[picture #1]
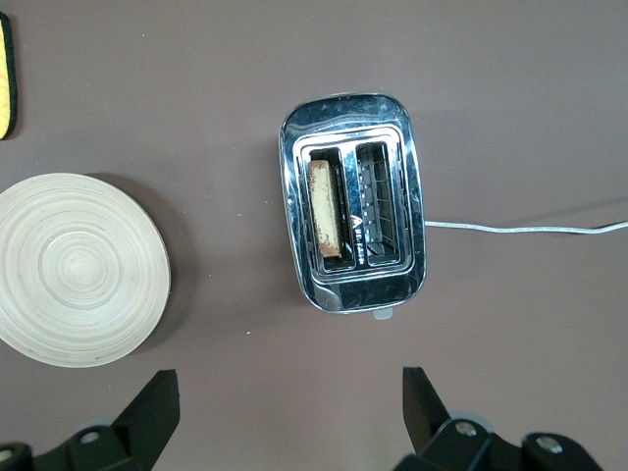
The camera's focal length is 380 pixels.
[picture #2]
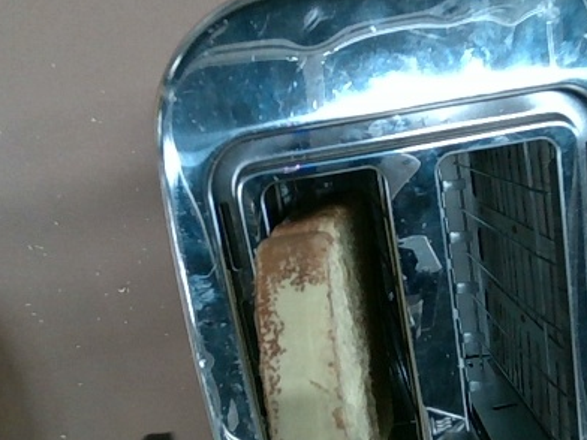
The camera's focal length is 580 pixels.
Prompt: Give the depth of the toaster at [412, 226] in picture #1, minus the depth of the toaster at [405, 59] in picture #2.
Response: 10.8 in

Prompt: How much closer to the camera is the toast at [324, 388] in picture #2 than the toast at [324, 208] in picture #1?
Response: 11.7 in

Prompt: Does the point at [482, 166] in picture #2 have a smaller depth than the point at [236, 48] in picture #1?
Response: Yep

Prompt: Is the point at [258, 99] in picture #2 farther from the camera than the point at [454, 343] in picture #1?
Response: Nope

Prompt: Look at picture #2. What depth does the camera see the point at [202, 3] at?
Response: About 13.3 in

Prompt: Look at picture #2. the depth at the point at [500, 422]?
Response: About 10.1 in

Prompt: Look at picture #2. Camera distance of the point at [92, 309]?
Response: About 14.7 in

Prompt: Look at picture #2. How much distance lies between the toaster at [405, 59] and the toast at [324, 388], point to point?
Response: About 3.6 in

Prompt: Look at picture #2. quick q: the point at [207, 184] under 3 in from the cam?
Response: Nope

